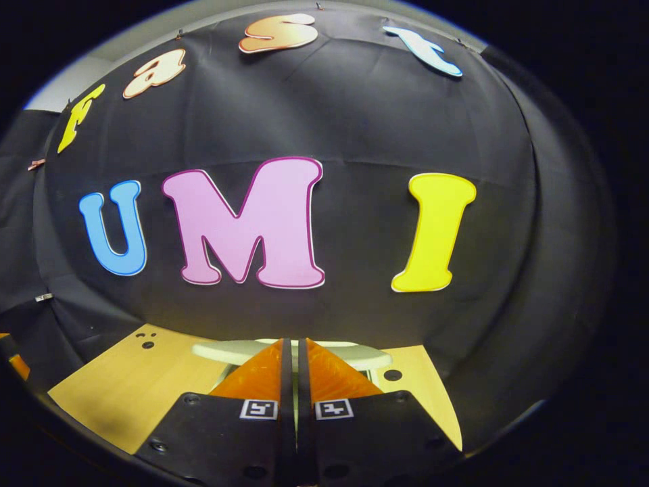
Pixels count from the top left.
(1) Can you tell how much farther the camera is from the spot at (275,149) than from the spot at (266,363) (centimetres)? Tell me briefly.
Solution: Approximately 25.0 cm.
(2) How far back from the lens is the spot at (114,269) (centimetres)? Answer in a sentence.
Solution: It's roughly 41.5 cm from the lens.
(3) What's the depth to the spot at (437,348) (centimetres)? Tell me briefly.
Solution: Maybe 58.3 cm.
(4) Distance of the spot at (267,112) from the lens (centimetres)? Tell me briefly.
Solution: Estimated at 33.1 cm.
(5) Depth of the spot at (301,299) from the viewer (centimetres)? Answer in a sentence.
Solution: Its depth is about 47.3 cm.
